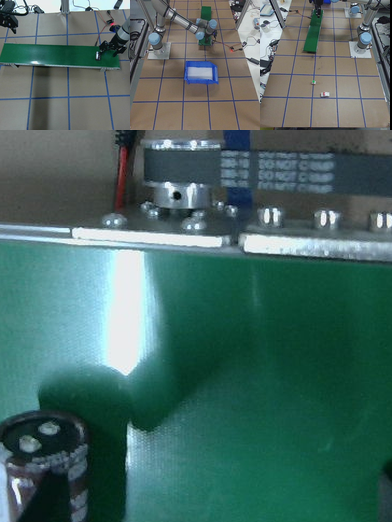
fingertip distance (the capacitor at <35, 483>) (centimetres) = 5.8
